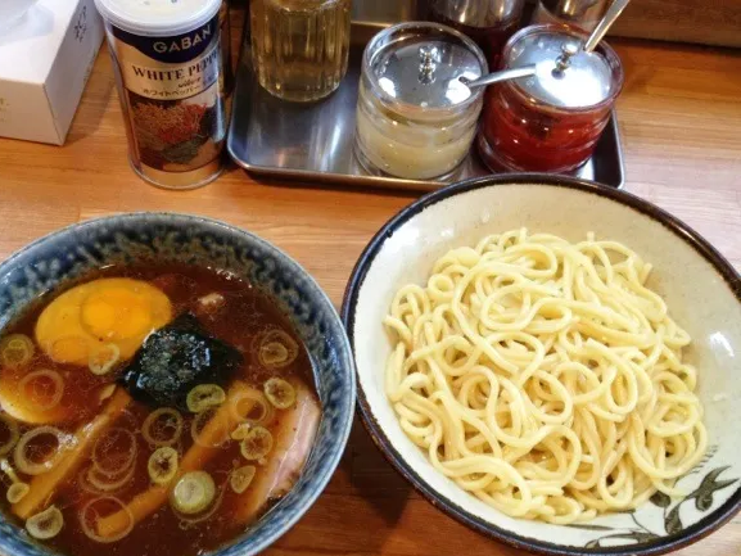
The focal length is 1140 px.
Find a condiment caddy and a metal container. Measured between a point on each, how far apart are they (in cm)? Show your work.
Condiment caddy: pixel (335, 122), depth ≈ 69.8 cm
Metal container: pixel (335, 134), depth ≈ 69.3 cm
Offset in the image plane ≈ 0.8 cm
Depth offset = 69.8 − 69.3 = 0.5 cm
Straight-line distance = √(offset in the image plane² + depth offset²) = √(0.8² + 0.5²) = 0.9 cm
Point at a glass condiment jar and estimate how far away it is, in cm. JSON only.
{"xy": [418, 100], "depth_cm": 63.4}
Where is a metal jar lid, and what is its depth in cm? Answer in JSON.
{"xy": [423, 67], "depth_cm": 64.3}
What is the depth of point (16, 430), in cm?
53.2
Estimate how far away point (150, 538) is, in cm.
51.4
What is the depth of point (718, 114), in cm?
72.9
